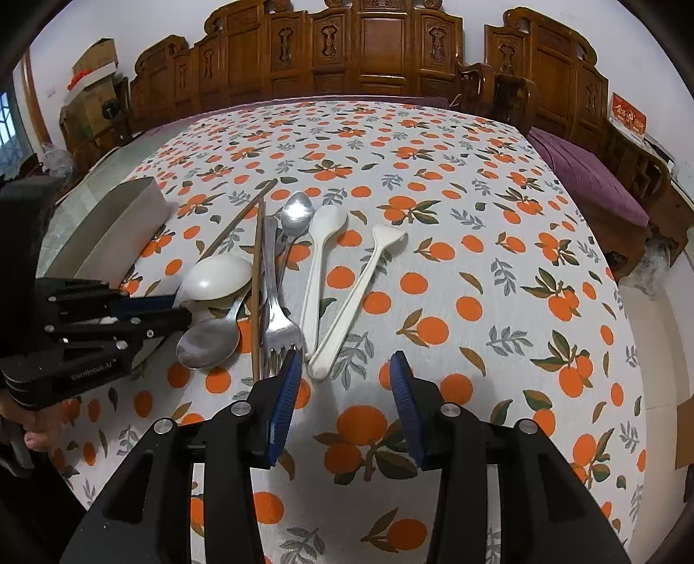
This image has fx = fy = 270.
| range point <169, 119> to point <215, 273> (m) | 1.804 |
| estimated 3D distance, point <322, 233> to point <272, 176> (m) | 0.152 |
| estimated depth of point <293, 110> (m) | 0.491 |
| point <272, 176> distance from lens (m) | 0.300 |
